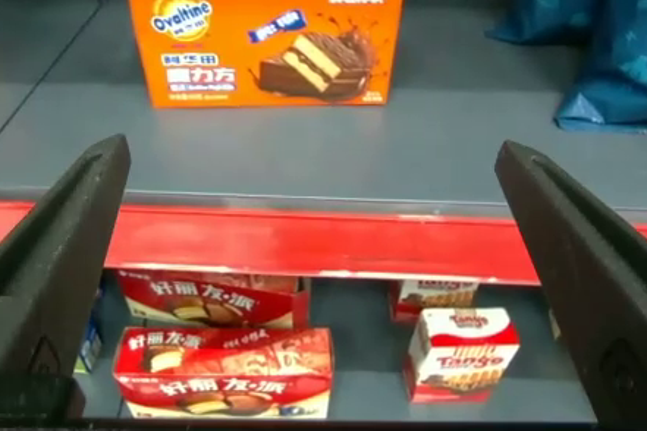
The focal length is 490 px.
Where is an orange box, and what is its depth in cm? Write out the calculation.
Location: (266, 27)
Edges: (136, 30), (398, 27)
Size in pixels = √((398 − 136)² + (30 − 27)²) = 262 px
True size ≈ 18.2 cm
Depth = focal length × true size ÷ size in pixels = 490 × 18.2 ÷ 262 = 34.0 cm
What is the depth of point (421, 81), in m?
0.401
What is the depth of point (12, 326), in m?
0.069
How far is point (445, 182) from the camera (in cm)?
30.4
